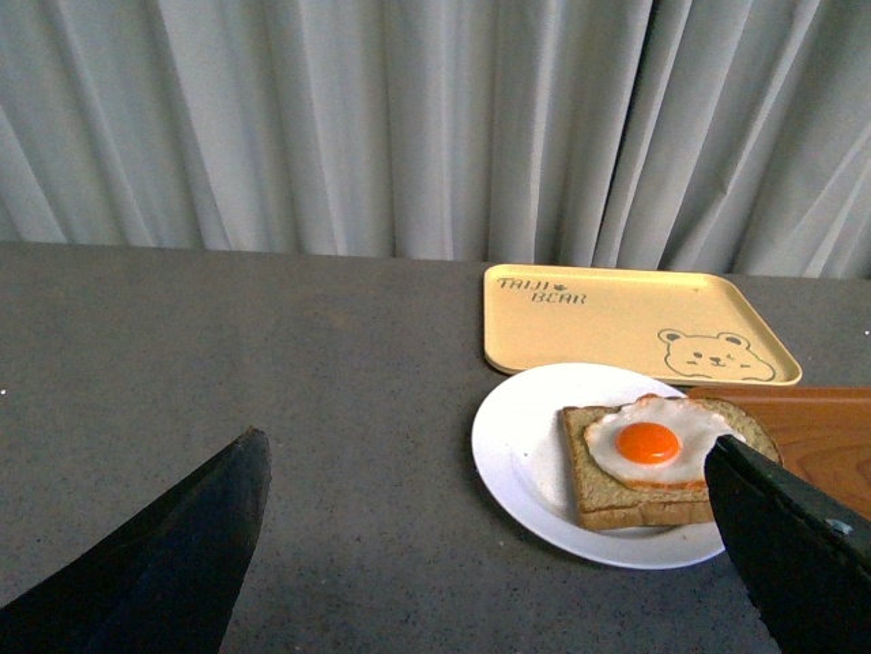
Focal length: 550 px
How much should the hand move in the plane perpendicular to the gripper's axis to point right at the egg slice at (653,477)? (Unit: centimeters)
right 14, down 20
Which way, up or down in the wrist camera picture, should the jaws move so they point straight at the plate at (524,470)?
down
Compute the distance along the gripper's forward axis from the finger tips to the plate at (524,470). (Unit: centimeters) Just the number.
22
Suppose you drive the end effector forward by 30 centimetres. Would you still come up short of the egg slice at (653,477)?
No
